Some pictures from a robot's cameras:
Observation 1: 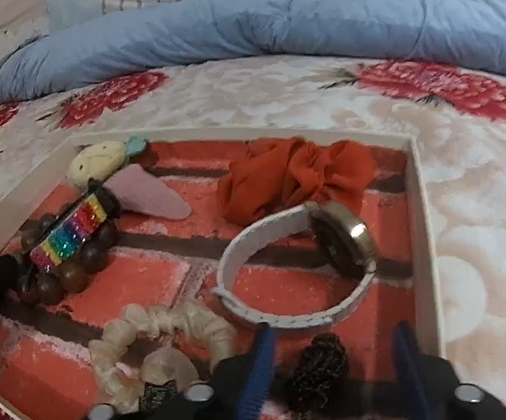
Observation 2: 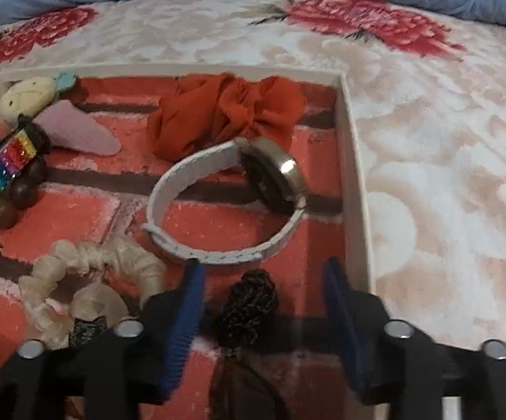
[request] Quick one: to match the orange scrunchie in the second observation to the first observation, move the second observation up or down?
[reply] Down.
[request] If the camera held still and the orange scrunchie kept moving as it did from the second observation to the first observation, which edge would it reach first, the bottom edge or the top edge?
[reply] The bottom edge.
